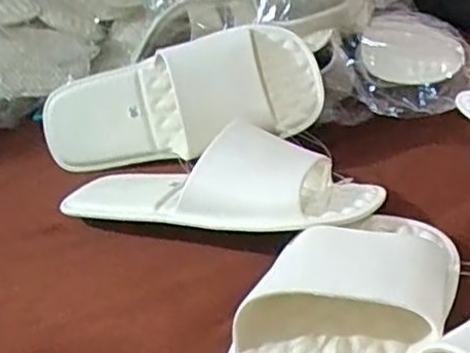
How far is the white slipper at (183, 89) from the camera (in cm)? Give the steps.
Edge pixels: (44, 132), (318, 69)
Actual size parallel to the image plane ≈ 23.7 cm
Size in pixels = √((318 − 44)² + (132 − 69)²) = 281 px
Focal length ≈ 630 px
Depth = focal length × actual size ÷ size in pixels = 630 × 23.7 ÷ 281 = 53.1 cm
